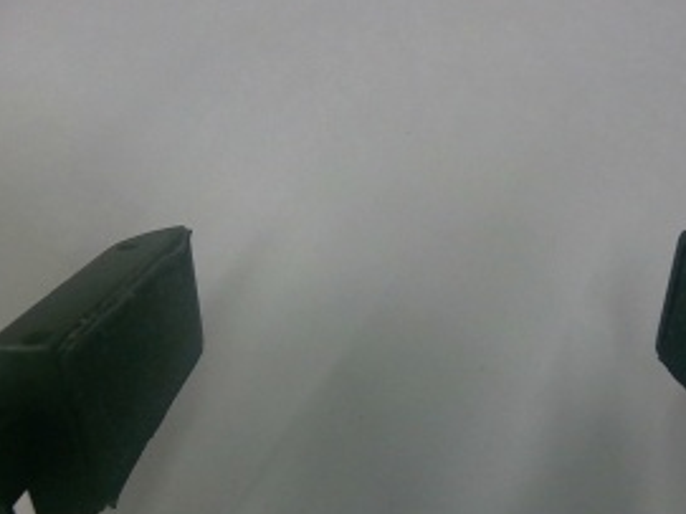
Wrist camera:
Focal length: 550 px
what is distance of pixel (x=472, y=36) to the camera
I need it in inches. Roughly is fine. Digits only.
7
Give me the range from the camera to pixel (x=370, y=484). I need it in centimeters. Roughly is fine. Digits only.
11
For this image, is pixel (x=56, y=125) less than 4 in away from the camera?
No.
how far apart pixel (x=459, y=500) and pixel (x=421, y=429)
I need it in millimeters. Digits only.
16
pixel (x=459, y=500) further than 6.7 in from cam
No.
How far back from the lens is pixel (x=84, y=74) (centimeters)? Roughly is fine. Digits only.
19
